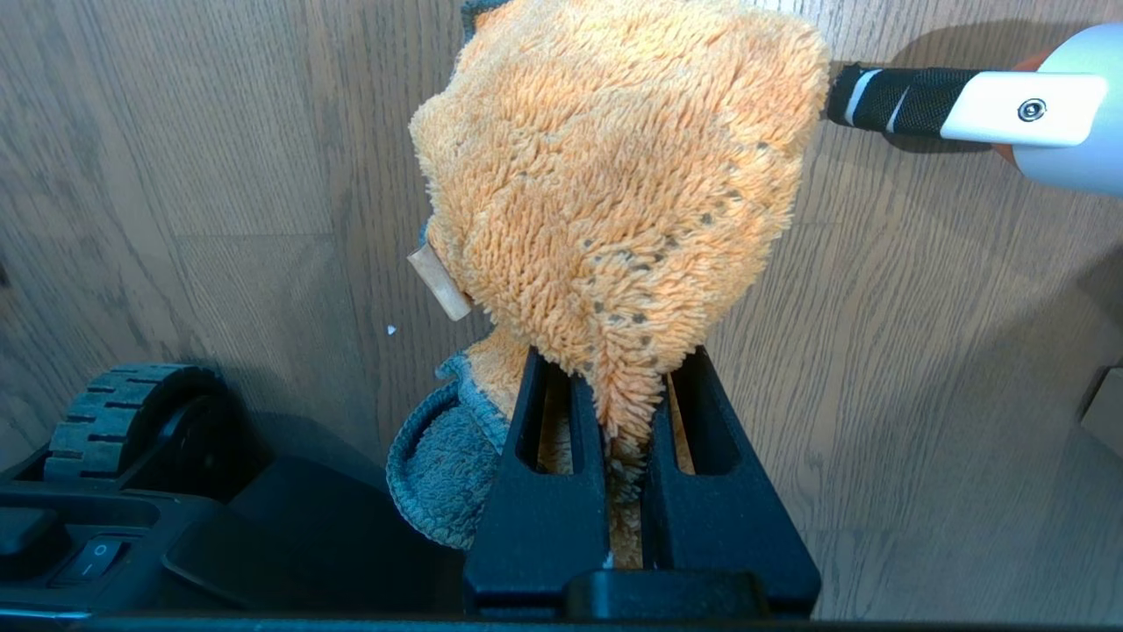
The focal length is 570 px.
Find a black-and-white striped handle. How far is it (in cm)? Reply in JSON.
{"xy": [887, 99], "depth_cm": 29.8}
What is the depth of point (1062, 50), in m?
0.261
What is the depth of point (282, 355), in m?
0.473
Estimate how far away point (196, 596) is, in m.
0.302
